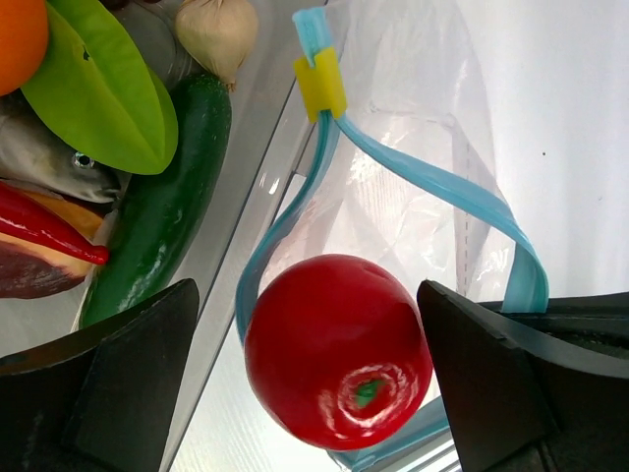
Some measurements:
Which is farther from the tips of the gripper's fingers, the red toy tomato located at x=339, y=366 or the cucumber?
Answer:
The cucumber
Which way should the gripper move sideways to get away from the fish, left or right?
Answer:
Right
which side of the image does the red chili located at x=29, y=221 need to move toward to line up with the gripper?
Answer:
Right
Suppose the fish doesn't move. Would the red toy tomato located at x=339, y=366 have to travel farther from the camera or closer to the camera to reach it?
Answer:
Farther
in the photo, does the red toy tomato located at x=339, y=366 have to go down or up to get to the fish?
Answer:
Up
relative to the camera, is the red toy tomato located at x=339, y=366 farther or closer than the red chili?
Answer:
Closer
